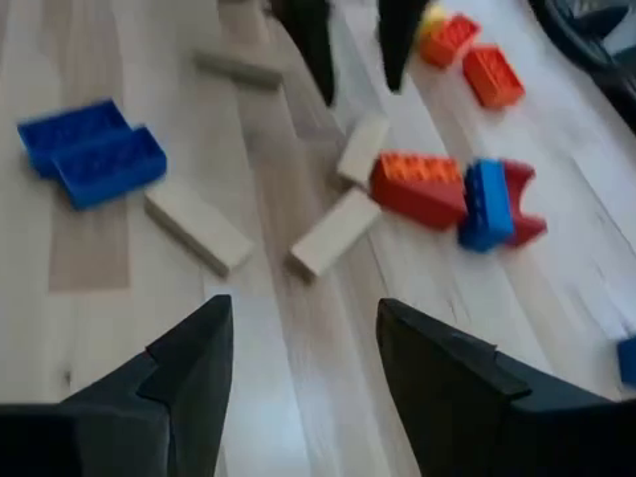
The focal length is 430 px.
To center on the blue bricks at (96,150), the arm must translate left.
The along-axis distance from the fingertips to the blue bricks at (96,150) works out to 184 mm.
